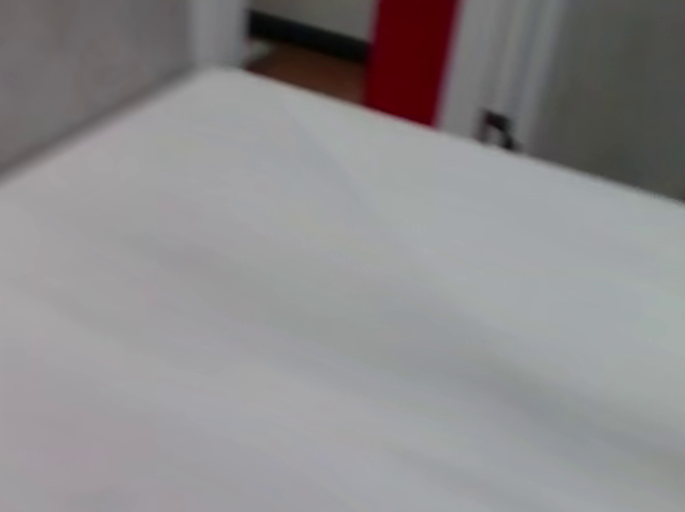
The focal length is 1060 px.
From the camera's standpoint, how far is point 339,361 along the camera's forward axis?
2.044 feet

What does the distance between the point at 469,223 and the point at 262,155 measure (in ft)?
0.56

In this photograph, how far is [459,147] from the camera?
87.1cm

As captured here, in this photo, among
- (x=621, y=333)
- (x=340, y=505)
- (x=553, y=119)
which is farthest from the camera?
(x=553, y=119)

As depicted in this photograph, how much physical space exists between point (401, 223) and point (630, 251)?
159 mm

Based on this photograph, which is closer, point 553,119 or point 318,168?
point 318,168

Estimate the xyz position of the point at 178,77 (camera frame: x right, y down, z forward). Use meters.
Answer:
(-0.141, -0.154, 0.916)

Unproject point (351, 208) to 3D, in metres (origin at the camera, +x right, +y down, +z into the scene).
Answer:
(0.006, -0.035, 0.775)

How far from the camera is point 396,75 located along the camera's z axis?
6.760ft

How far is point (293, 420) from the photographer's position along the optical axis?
575mm

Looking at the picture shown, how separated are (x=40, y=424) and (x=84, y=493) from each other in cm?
5.7

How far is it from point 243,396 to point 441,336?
13.8 centimetres

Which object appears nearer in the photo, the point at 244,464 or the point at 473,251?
the point at 244,464

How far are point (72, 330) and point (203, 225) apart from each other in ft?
0.48

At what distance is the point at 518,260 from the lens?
742 mm

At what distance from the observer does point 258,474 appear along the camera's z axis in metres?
0.54

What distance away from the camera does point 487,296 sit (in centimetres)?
69.9

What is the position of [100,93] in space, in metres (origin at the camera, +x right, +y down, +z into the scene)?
(-0.187, -0.126, 0.818)

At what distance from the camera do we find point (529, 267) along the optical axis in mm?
735

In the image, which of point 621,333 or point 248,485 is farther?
point 621,333

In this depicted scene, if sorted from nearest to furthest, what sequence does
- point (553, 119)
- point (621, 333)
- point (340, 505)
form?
point (340, 505) < point (621, 333) < point (553, 119)

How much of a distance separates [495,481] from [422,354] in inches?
4.25

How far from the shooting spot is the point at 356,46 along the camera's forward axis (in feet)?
9.35
